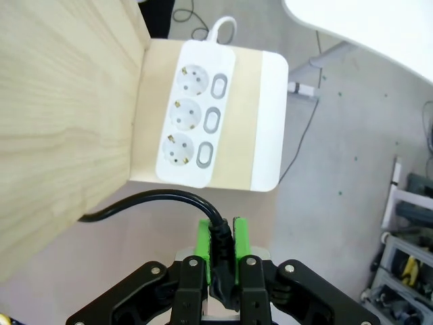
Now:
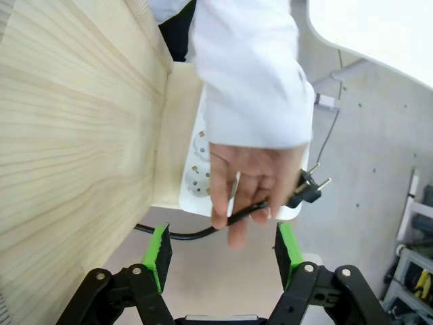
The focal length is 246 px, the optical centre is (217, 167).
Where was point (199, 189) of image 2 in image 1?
[176, 160]
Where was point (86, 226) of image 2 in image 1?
[58, 171]
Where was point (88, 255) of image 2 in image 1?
[59, 202]
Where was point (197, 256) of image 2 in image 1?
[178, 235]
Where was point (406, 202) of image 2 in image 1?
[390, 190]
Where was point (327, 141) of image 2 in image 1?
[308, 129]
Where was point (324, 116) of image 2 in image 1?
[304, 105]
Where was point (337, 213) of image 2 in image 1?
[320, 201]
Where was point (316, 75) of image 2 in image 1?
[295, 64]
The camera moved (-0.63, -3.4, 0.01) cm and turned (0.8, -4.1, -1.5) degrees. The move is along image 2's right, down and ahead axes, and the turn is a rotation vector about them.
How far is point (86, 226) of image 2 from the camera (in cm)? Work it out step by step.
In image 1: (58, 171)
Lens distortion: too large to triangulate
Depth by eye ≈ 13.2 cm
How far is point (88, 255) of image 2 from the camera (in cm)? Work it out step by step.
In image 1: (59, 202)
Lens distortion: too large to triangulate
Depth by eye ≈ 13.3 cm
